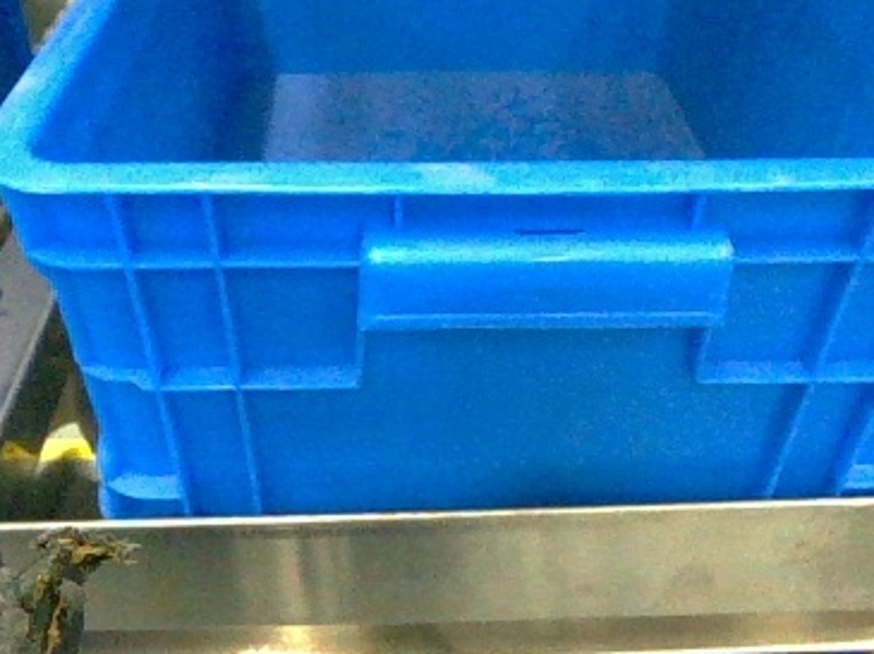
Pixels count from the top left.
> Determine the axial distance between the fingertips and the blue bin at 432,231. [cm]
Counting only the direction the gripper points, the blue bin at 432,231 is ahead of the jaw tips by 18.7 cm.
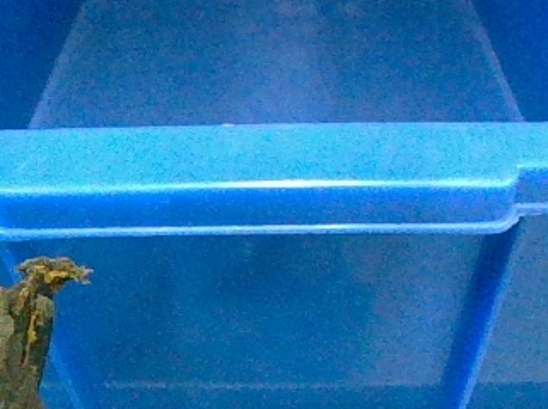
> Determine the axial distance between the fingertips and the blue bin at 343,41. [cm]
Counting only the direction the gripper points, the blue bin at 343,41 is ahead of the jaw tips by 39.7 cm.
